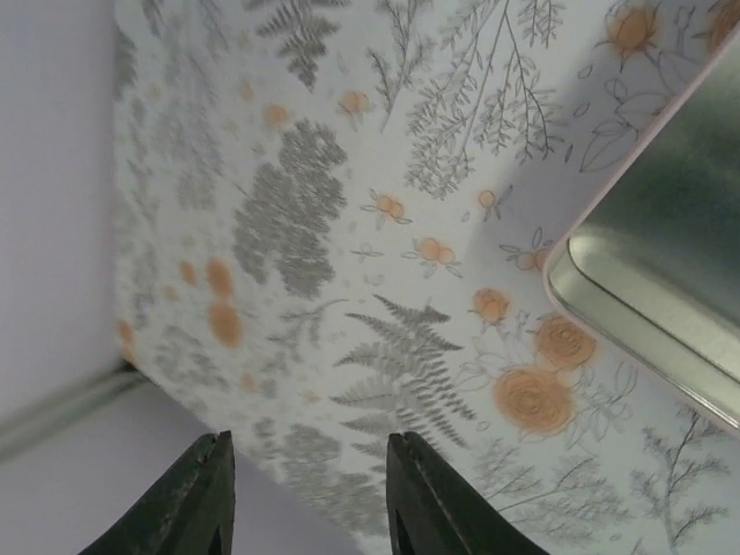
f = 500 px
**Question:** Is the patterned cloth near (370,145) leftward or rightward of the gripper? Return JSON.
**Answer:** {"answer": "right"}

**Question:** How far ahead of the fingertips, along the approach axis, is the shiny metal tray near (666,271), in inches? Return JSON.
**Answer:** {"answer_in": 5.0}

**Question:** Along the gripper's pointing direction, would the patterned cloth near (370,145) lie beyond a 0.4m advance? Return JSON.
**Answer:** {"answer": false}

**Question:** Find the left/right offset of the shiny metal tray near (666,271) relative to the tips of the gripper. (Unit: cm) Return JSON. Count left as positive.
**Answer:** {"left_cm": -15.7}

